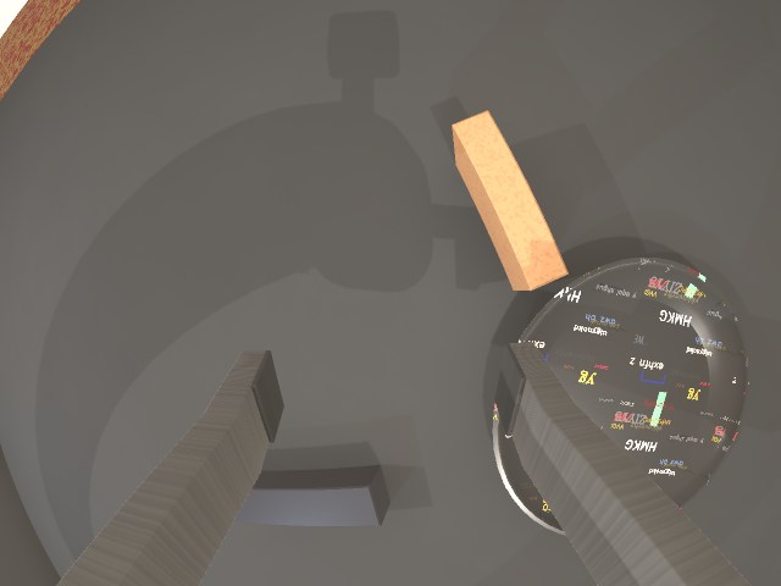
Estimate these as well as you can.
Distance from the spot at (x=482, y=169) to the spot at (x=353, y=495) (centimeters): 15.3 centimetres
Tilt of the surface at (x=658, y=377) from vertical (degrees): 90°
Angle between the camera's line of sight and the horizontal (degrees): 79°
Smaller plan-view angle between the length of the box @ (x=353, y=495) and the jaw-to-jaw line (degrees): 11°
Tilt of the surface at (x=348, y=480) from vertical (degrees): 0°
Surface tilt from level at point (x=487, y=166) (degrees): 0°
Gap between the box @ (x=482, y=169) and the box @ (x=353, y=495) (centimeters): 11.1 centimetres
